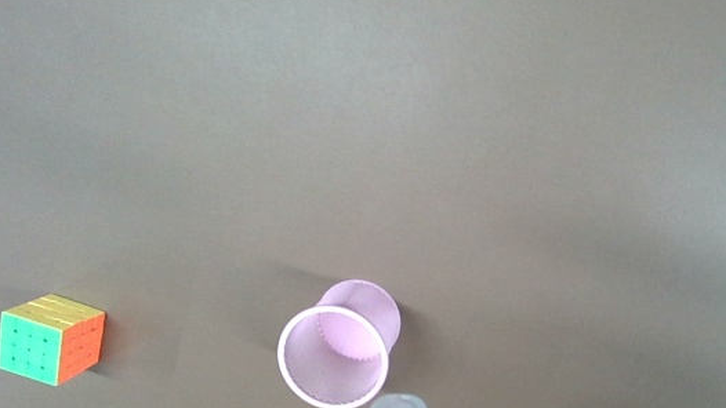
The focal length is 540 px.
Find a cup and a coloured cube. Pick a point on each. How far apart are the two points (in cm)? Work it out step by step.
Cup: pixel (337, 349), depth ≈ 52.3 cm
Coloured cube: pixel (53, 341), depth ≈ 49.1 cm
Gap across the image ≈ 25.9 cm
Depth gap = 52.3 − 49.1 = 3.2 cm
Straight-line distance = √(gap across the image² + depth gap²) = √(25.9² + 3.2²) = 26.1 cm
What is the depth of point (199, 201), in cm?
50.5
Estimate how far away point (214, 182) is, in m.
0.499
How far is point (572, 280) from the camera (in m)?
0.492
